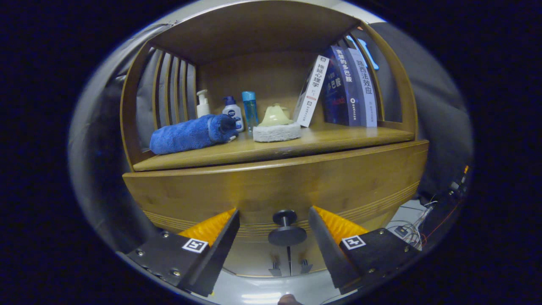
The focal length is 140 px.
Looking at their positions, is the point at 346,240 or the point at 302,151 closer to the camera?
the point at 346,240

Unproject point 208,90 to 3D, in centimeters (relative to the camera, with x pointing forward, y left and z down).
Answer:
(42.4, 24.6, -29.6)

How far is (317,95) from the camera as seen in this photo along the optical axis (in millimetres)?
303

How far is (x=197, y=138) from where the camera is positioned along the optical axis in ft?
0.676

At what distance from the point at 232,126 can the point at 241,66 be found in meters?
0.336

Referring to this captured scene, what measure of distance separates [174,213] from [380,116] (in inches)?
18.41

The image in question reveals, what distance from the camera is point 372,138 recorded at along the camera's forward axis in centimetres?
15.2

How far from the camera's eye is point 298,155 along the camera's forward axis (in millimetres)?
153

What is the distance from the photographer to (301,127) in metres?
0.349

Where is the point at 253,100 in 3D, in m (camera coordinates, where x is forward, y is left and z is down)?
(0.374, 0.059, -0.196)

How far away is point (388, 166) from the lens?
14.0cm

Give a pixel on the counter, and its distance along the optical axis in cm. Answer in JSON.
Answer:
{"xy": [338, 142], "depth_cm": 15.2}

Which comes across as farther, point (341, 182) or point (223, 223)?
point (341, 182)

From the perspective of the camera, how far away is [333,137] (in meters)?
0.174

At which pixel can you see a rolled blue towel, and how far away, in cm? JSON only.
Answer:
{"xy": [190, 134], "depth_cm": 20.1}

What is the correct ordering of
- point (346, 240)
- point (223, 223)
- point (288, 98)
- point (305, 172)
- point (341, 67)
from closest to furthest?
point (346, 240), point (223, 223), point (305, 172), point (341, 67), point (288, 98)

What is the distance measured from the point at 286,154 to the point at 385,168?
136mm

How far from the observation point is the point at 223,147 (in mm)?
194

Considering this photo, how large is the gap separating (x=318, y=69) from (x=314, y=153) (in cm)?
29.8
